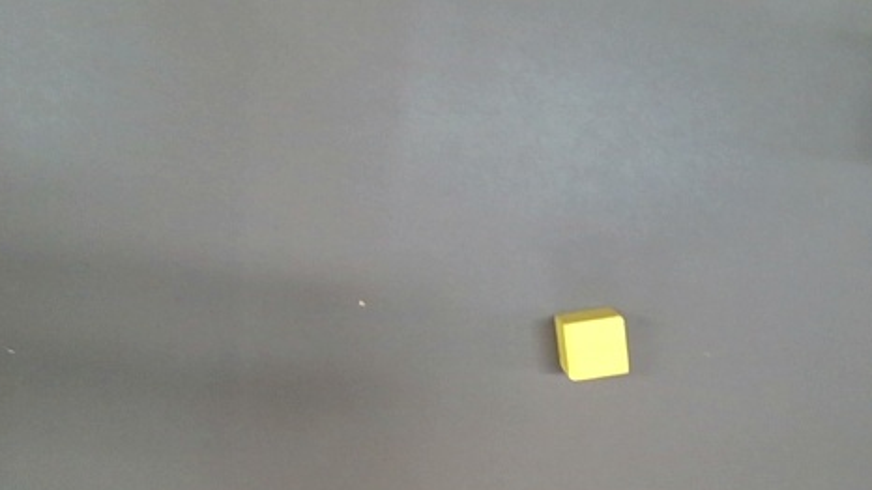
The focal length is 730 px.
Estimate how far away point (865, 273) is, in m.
0.631
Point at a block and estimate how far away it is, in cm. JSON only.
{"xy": [592, 335], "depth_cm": 59.7}
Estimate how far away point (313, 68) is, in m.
0.594
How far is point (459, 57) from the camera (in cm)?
59.3
